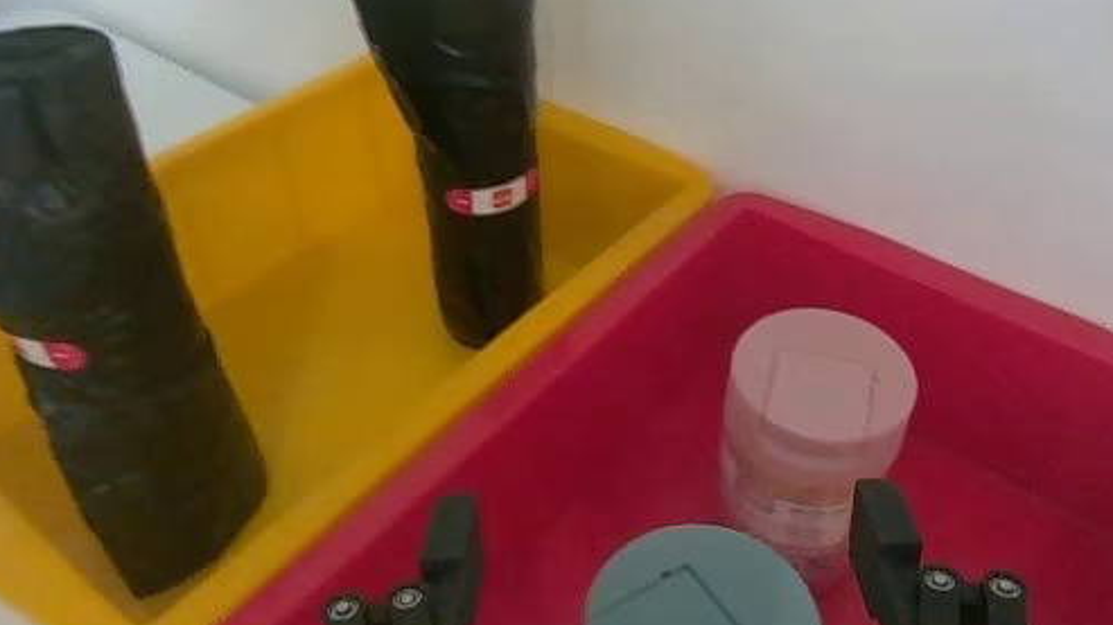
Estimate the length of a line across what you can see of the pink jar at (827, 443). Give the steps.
Actual span ≈ 4.9 cm
Edge pixels: (727, 387), (886, 476)
Span in the image = √((886 - 727)² + (476 - 387)²) = 182 px
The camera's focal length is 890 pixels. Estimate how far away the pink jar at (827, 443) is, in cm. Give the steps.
Distance from the camera = focal length · actual span / span in the image = 890 · 4.9 / 182 = 24.0 cm
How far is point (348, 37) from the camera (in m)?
0.419
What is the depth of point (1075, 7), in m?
0.234
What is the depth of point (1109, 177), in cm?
25.2
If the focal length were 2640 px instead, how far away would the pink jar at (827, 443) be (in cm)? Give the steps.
Distance from the camera = focal length · actual span / span in the image = 2640 · 4.9 / 182 = 71.1 cm
